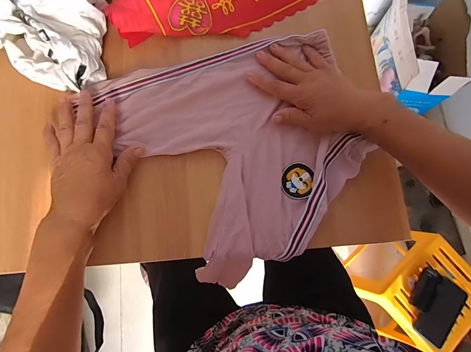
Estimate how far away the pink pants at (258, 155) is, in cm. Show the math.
Edge pixels: (138, 70), (233, 288)
True size parallel to the image plane ≈ 31.7 cm
Size in pixels = √((233 - 138)² + (288 - 70)²) = 238 px
Focal length ≈ 290 px
Depth = focal length × true size / size in pixels = 290 × 31.7 / 238 = 38.6 cm
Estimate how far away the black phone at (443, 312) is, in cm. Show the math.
Edge pixels: (455, 283), (425, 338)
True size parallel to the image plane ≈ 15.8 cm
Size in pixels = √((455 - 425)² + (338 - 283)²) = 63 px
Depth = focal length × true size / size in pixels = 290 × 15.8 / 63 = 72.7 cm
